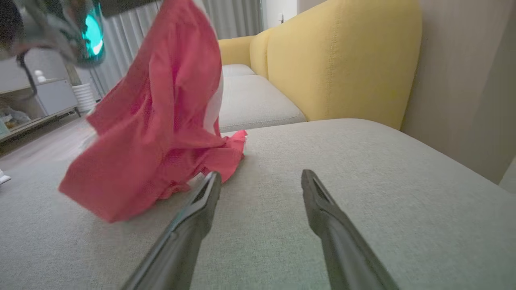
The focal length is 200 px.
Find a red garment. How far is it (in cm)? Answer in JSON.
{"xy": [155, 147], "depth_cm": 20.8}
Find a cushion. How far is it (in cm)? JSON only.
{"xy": [256, 107], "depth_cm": 72.5}
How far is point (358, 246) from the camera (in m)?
0.064
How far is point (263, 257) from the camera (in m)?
0.203
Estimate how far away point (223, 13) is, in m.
3.058
